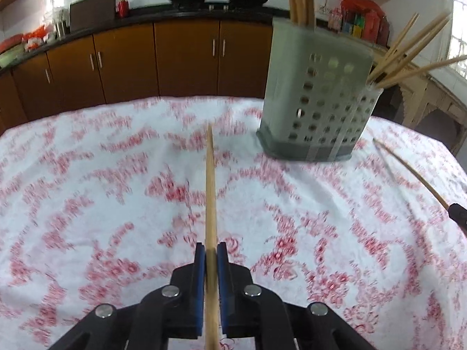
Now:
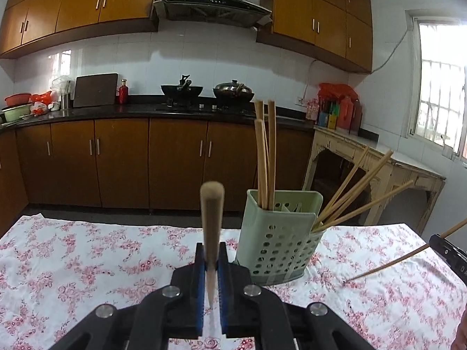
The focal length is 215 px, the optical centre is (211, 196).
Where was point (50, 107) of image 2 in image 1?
[45, 39]
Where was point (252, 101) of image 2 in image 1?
[267, 4]
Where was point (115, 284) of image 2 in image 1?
[94, 166]
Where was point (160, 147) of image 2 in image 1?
[168, 49]
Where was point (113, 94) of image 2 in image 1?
[113, 11]
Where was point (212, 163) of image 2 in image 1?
[227, 64]
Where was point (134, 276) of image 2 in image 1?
[119, 153]
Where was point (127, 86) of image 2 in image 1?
[127, 0]
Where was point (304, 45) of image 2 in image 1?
out of view
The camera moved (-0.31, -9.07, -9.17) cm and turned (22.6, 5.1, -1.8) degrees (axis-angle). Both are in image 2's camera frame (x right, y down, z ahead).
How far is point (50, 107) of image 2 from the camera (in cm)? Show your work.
In image 1: (45, 39)
Lens distortion: too large to triangulate
Depth ~ 145.1 cm
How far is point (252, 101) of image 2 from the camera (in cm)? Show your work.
In image 1: (267, 4)
Lens distortion: too large to triangulate
Depth ~ 181.0 cm
